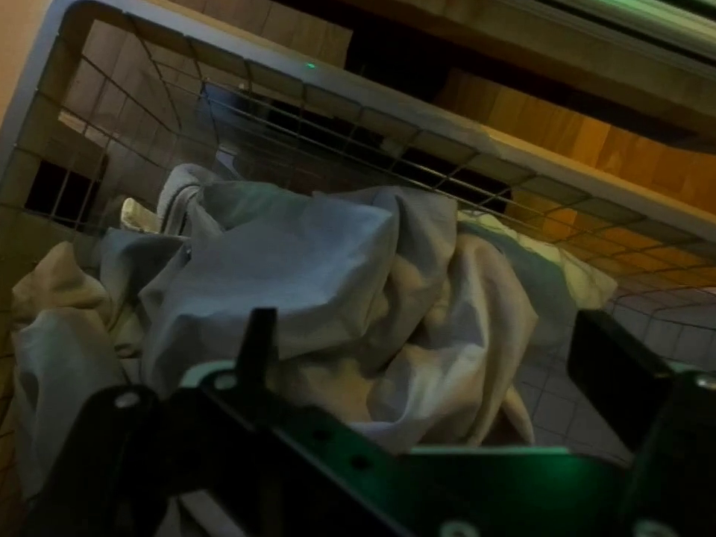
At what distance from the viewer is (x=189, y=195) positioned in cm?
42.1

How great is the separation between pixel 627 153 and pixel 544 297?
937mm

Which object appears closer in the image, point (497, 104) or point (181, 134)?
point (181, 134)

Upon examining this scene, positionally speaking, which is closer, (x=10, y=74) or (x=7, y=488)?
(x=10, y=74)

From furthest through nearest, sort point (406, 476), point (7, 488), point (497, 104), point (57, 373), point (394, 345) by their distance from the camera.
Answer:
point (497, 104) → point (7, 488) → point (394, 345) → point (57, 373) → point (406, 476)

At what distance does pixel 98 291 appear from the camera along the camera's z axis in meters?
0.372

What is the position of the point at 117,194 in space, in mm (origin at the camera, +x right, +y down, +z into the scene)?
(-192, -59, 424)

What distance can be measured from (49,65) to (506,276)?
28.3 cm

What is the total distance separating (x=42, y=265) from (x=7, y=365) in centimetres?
7.3

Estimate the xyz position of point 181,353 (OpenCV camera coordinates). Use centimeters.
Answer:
(-10.2, 4.9, 30.9)

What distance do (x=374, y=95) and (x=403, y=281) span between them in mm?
107

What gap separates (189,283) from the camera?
1.068ft

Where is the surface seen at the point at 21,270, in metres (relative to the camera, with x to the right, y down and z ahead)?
(-0.211, 0.001, 0.328)

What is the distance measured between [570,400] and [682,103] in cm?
26.8

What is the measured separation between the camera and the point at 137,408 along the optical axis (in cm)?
10.1

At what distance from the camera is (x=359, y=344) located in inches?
13.16

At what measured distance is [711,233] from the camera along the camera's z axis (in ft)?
1.076

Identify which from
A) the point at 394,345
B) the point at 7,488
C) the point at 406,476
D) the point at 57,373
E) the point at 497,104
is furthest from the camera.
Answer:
the point at 497,104

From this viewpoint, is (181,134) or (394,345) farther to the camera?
(181,134)

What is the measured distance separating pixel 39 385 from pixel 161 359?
0.214ft

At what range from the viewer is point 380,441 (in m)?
0.274

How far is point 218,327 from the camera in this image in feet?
0.983

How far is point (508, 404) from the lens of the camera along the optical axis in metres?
0.394
